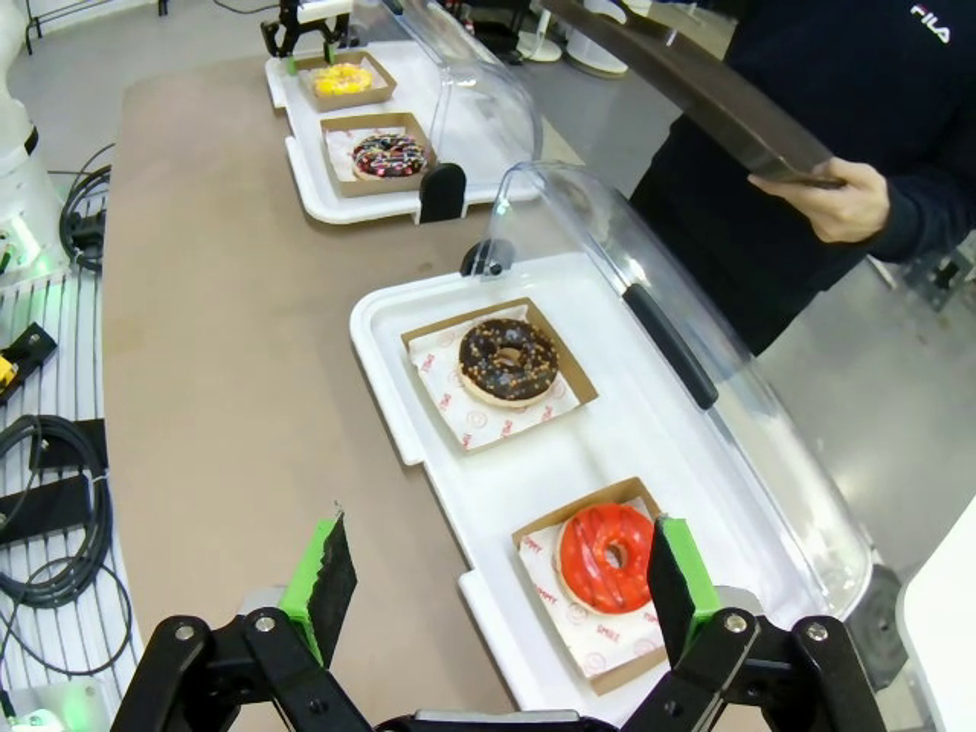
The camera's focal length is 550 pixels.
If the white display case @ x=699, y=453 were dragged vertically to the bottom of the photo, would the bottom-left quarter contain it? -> no
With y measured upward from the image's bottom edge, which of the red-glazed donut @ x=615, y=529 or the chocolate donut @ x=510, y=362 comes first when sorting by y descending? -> the chocolate donut
